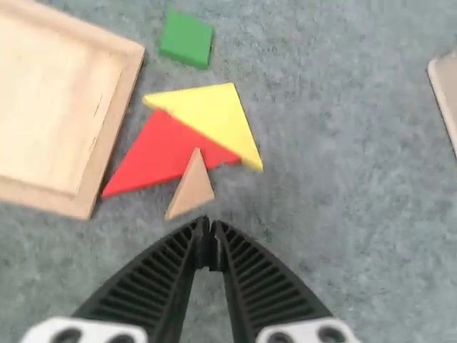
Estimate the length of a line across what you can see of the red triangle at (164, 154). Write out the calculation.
Actual span: about 4.8 cm
Endpoints: (153, 112), (171, 179)
Span in the image = sqrt((171 - 153)^2 + (179 - 112)^2) = 69 px
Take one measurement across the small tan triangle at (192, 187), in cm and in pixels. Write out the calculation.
Actual span: about 2.5 cm
Endpoints: (179, 182), (213, 197)
Span in the image = sqrt((213 - 179)^2 + (197 - 182)^2) = 37 px
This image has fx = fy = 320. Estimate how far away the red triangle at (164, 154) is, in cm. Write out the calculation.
Depth = focal length * actual span / span in the image = 320 * 4.8 / 69 = 22.3 cm
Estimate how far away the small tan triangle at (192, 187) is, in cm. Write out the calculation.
Depth = focal length * actual span / span in the image = 320 * 2.5 / 37 = 21.6 cm
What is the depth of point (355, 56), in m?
0.313
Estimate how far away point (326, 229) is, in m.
0.249
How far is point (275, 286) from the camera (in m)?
0.091
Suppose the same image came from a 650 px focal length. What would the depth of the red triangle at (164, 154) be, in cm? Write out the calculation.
Depth = focal length * actual span / span in the image = 650 * 4.8 / 69 = 45.2 cm
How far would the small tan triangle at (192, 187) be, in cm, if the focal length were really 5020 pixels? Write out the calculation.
Depth = focal length * actual span / span in the image = 5020 * 2.5 / 37 = 339.2 cm
